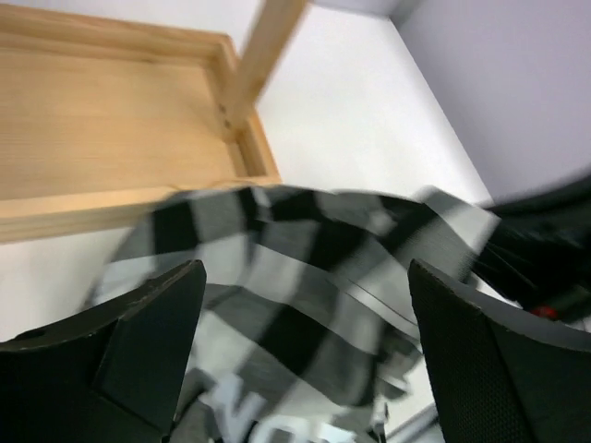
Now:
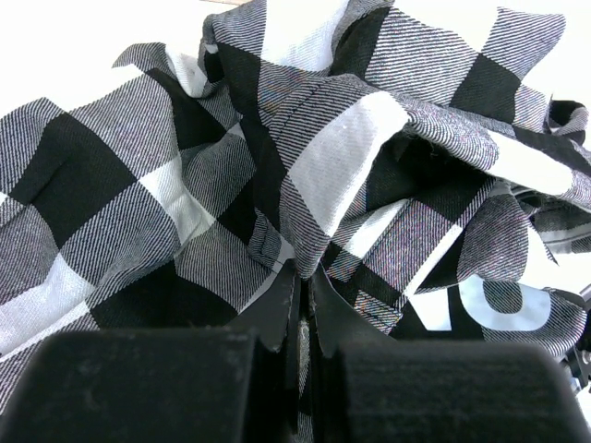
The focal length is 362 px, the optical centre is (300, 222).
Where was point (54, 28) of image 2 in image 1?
[40, 263]
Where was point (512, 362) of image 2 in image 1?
on the gripper
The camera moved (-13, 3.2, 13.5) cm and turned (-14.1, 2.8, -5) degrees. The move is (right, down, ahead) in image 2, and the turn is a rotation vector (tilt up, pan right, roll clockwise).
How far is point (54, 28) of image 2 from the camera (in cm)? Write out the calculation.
In image 1: (40, 263)
Lens distortion: small
With the camera's turn undone = (40, 263) rotated by (14.1, -2.8, 5) degrees = (10, 149)
Shift in y = 149 - 28 = 121 px
Pixels from centre = 149 - 222 = -73 px
Depth = (focal length * move down - pixels from centre * move ahead) / shift = (362 * 3.2 - (-73) * 13.5) / 121 = (1158.4 - (-985.5)) / 121 = 2143.9 / 121 = 17.7 cm
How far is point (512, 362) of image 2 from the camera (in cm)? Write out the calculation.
In image 1: it moves with the camera, so can't triangulate
Estimated depth ≈ 3.2 cm
